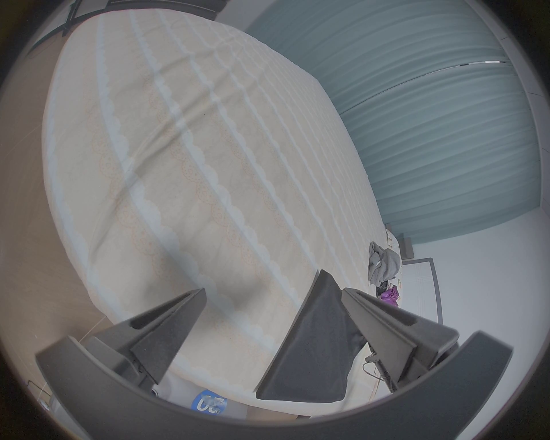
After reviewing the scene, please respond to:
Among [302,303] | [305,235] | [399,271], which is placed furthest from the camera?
[399,271]

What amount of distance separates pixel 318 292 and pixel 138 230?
25.8 centimetres

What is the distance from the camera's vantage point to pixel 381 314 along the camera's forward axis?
0.053 m

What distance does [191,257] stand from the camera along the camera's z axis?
0.126 m

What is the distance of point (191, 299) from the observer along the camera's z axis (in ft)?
0.237

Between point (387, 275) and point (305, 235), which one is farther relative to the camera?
point (387, 275)

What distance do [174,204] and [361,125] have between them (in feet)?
5.374

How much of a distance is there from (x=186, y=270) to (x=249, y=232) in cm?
8.3

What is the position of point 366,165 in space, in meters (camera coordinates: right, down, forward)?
(0.941, -0.556, 1.323)

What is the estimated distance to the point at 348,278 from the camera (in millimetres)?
365

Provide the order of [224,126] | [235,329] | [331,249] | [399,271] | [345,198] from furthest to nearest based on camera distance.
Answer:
[399,271] > [345,198] > [331,249] > [224,126] > [235,329]

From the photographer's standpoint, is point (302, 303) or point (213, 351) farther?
point (302, 303)

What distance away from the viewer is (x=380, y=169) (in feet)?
4.141

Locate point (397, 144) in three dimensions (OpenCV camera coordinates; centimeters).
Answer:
(115.3, -70.6, 105.2)

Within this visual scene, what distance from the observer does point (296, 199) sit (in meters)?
0.263

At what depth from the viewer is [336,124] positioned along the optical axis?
757mm

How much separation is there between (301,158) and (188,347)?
1.190 feet

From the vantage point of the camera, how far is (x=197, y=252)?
13.2 centimetres

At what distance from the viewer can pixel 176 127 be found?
0.439 feet

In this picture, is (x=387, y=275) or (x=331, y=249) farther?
(x=387, y=275)

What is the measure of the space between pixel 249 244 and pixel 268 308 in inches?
3.42

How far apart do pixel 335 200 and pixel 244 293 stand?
346 mm

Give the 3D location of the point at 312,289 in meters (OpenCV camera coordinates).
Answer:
(0.067, 0.122, 0.245)
